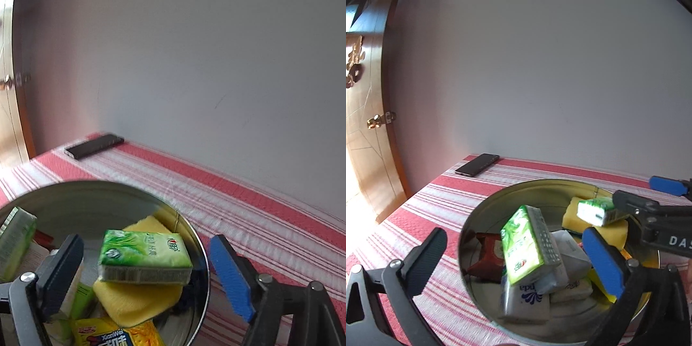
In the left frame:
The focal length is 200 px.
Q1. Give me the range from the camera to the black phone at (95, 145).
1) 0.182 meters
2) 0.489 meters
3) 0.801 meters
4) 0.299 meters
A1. 2

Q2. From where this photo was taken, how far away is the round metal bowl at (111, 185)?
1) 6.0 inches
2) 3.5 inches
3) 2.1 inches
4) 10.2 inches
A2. 4

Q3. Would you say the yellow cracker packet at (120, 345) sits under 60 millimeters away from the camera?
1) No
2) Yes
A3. 1

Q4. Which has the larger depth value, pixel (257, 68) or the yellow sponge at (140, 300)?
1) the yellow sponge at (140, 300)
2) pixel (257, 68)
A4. 2

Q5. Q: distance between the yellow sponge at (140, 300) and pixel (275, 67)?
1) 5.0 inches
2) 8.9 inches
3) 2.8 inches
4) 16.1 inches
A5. 4

